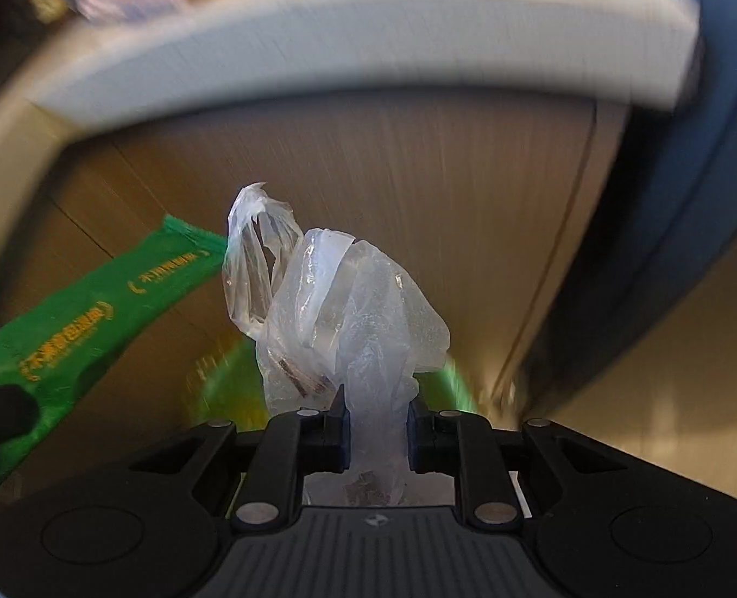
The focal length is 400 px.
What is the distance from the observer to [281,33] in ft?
0.518

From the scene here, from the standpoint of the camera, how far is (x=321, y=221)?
32.5cm

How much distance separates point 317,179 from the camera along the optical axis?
0.278 meters

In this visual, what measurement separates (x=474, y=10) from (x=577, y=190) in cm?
15.2

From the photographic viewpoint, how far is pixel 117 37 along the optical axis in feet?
0.608

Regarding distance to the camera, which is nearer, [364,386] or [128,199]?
[364,386]

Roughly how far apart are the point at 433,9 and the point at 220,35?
0.335 feet

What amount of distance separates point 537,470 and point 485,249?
273 mm

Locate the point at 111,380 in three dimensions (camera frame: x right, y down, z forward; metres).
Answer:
(-0.260, 0.082, 0.345)

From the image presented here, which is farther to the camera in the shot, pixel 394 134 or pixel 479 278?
pixel 479 278

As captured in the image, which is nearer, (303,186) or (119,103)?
(119,103)

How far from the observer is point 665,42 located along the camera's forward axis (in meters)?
0.115

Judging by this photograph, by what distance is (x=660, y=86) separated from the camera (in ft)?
0.450

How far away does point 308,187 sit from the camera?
0.288m

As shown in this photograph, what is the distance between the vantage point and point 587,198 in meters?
0.246

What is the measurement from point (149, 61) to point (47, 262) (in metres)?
0.191

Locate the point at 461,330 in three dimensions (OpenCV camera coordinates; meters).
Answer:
(0.113, 0.039, 0.482)
